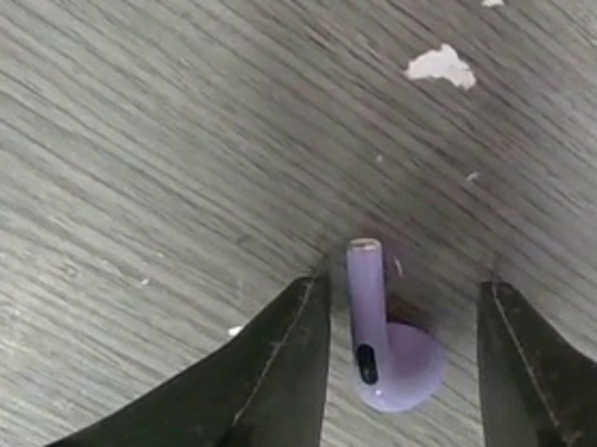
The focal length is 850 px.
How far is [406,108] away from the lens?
0.133m

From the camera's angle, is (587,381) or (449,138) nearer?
(587,381)

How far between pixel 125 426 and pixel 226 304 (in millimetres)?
71

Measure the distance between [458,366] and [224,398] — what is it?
0.077 meters

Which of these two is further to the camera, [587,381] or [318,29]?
[318,29]

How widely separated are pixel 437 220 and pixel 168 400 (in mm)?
65

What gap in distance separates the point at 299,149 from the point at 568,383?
63 millimetres

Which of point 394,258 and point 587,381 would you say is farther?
point 394,258

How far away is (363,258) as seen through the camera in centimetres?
14.6

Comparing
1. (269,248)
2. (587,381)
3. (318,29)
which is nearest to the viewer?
(587,381)

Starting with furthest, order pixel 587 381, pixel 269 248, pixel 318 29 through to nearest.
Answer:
1. pixel 269 248
2. pixel 318 29
3. pixel 587 381

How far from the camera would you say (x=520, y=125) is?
132mm

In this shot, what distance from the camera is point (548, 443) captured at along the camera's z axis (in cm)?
7.4

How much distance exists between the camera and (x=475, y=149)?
135 mm

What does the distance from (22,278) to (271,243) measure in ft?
0.150

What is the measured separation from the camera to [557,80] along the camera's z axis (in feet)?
0.417

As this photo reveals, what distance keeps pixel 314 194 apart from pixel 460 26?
0.123ft

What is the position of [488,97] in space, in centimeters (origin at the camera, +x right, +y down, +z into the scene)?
(3.0, -2.0, 13.0)

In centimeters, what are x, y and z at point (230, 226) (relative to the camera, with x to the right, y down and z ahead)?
(-1.1, 0.0, 14.8)

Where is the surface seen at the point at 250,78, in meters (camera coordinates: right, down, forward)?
(-0.007, -0.023, 0.133)

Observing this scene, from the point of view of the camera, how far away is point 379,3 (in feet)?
0.408

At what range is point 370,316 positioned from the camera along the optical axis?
14.9cm

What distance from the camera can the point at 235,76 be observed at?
5.25 inches
